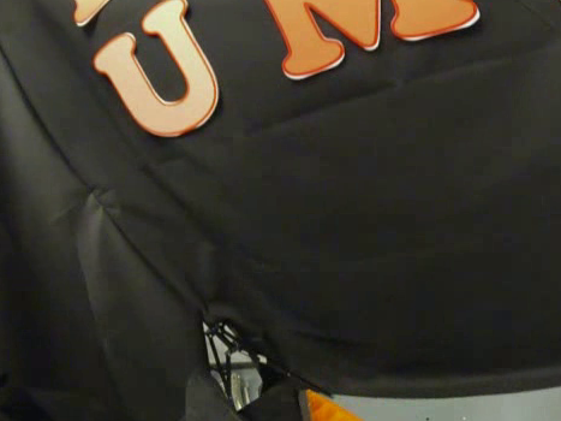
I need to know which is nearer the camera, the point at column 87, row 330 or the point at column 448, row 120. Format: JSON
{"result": "point at column 448, row 120"}
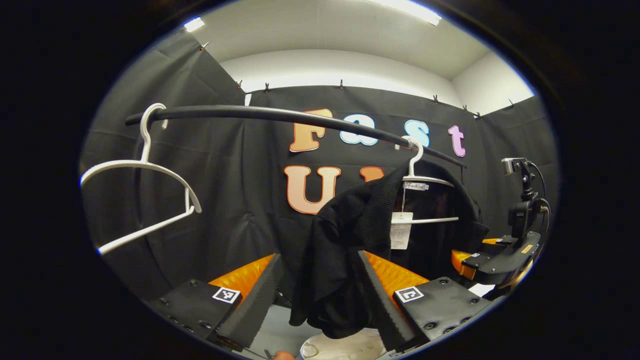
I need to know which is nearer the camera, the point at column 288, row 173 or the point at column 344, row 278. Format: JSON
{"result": "point at column 344, row 278"}
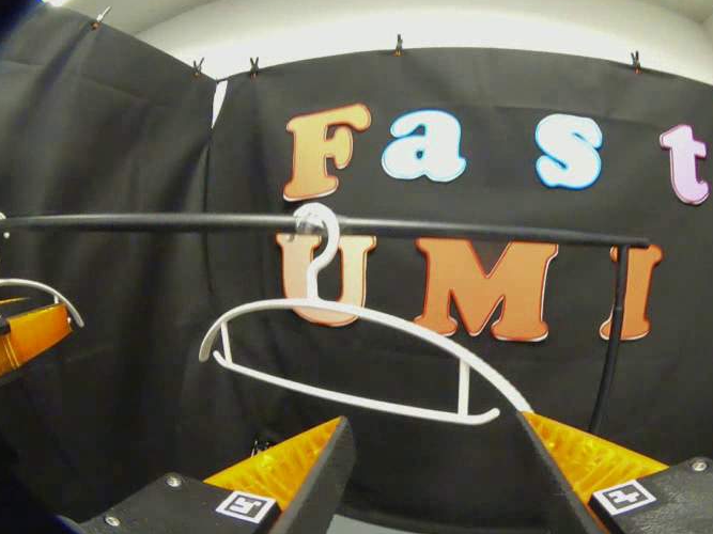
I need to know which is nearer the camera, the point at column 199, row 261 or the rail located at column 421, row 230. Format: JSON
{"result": "rail located at column 421, row 230"}
